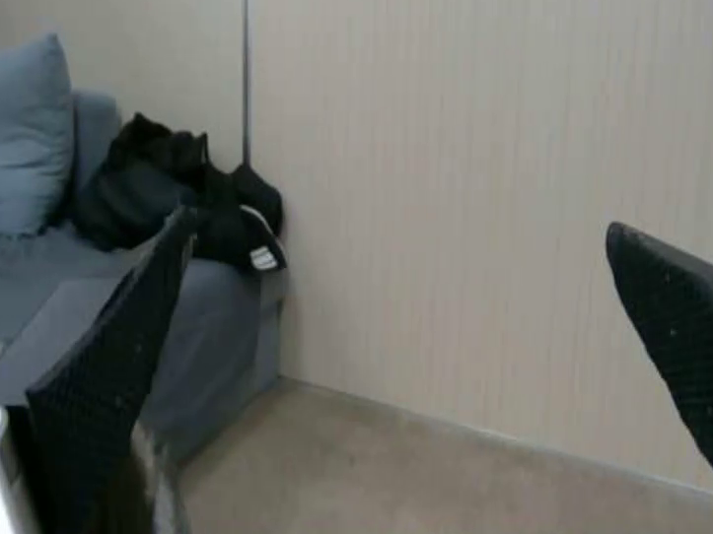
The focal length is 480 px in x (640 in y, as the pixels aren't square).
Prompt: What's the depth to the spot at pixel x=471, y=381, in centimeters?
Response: 106.6cm

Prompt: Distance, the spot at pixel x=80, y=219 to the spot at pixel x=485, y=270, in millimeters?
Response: 890mm

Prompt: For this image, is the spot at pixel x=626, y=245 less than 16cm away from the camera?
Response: yep

